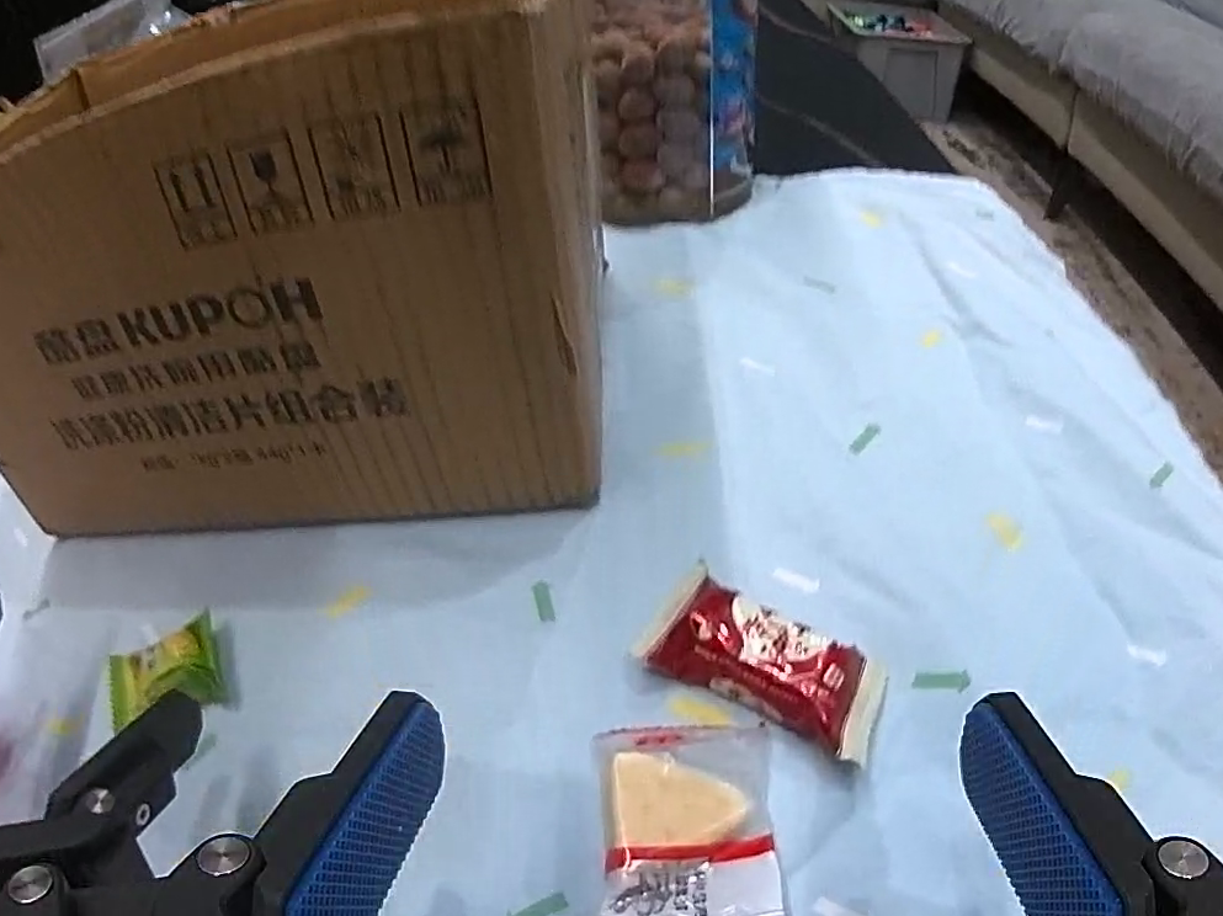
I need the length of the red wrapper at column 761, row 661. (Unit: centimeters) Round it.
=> ~6 centimeters
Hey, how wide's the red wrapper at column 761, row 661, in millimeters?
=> ~23 millimeters
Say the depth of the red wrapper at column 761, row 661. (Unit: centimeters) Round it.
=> ~18 centimeters
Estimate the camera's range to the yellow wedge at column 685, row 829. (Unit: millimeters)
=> ~158 millimeters
